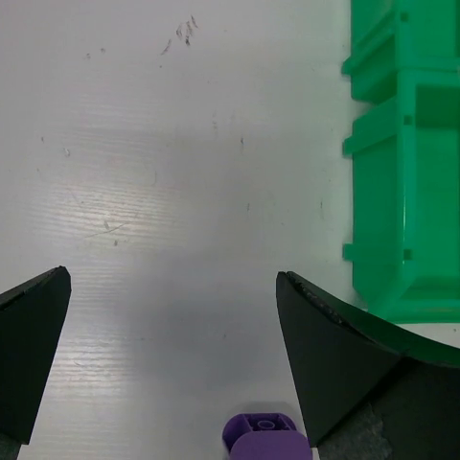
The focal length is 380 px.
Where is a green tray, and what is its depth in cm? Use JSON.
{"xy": [438, 263], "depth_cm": 32.6}
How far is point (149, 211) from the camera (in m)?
0.305
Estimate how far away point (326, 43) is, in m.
0.326
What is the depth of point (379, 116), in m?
0.276
